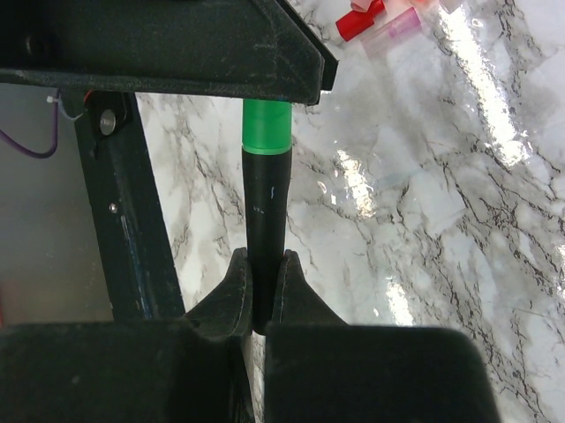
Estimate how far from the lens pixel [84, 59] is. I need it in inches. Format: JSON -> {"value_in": 3.5}
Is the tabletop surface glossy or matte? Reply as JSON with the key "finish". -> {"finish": "glossy"}
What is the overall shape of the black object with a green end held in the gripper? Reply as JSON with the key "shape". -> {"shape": "long cylinder"}
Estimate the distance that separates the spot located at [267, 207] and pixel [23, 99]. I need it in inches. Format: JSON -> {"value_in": 23.3}
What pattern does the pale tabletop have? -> It has a marble pattern with dark, irregular veins.
